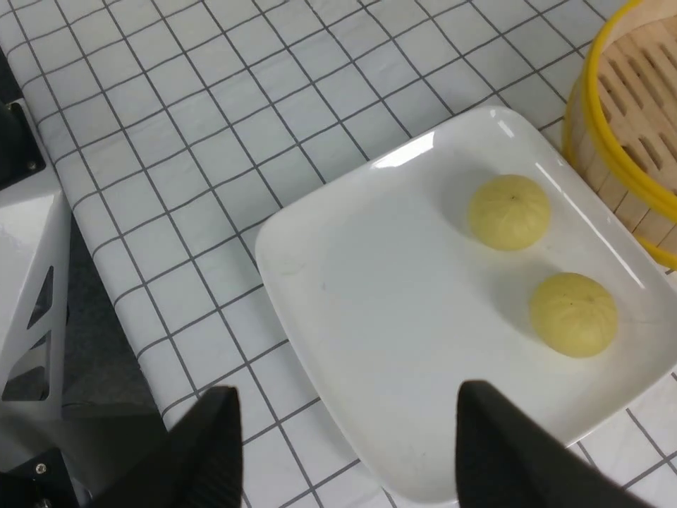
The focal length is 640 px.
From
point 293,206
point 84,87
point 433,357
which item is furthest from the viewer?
point 84,87

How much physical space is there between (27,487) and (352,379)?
0.24 m

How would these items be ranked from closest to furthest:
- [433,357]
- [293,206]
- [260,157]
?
[433,357], [293,206], [260,157]

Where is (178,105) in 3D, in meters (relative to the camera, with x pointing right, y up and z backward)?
(-0.141, 0.131, -0.562)

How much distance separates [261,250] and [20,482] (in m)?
0.23

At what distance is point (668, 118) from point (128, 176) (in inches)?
16.64

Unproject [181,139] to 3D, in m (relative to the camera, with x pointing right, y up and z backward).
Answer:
(-0.134, 0.098, -0.546)

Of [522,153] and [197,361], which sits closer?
[197,361]

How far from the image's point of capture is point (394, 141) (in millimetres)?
527

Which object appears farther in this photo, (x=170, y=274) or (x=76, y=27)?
(x=76, y=27)

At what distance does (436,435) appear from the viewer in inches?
16.30

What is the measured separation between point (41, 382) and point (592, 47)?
58.1 cm

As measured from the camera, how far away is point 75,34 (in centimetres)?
61.2

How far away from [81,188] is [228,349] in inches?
7.82

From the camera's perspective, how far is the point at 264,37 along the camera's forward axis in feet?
1.94

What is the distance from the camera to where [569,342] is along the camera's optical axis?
1.335 ft

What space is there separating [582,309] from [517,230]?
7.1 cm

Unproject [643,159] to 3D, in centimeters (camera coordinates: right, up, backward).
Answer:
(21.8, 6.8, -46.8)

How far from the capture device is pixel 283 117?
547mm

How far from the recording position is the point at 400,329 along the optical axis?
44.8cm

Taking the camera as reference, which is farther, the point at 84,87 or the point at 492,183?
the point at 84,87

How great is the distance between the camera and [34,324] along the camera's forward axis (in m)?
0.58

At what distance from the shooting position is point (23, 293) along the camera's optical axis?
1.808 ft
